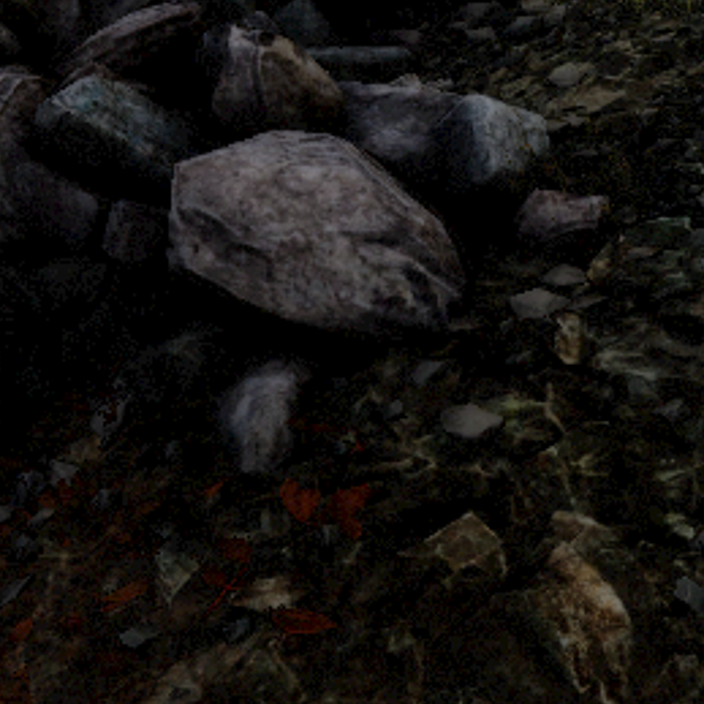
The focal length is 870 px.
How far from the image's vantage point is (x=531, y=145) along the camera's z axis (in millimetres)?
3103

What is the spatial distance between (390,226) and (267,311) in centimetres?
45

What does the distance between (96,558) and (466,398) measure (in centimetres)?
106

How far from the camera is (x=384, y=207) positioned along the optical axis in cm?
270

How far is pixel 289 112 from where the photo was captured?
3.21 meters

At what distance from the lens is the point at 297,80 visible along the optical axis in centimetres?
321

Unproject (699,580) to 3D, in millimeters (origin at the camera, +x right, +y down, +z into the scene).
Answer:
(709, 463, 1830)

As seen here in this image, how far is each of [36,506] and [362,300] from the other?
1.10 meters

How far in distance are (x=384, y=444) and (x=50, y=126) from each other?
1.75 metres

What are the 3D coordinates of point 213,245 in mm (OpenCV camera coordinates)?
(-428, -329, 2639)

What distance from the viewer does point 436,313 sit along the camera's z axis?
2.57 meters

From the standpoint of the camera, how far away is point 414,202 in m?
2.86

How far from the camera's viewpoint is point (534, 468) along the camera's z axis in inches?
84.5

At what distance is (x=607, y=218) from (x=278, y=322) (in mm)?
1095

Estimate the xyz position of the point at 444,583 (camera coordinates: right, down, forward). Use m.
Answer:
(0.20, 0.51, 1.96)

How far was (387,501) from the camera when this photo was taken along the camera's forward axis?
7.11 feet

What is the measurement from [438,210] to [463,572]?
1391 millimetres

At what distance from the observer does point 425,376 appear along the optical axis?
2.46 meters
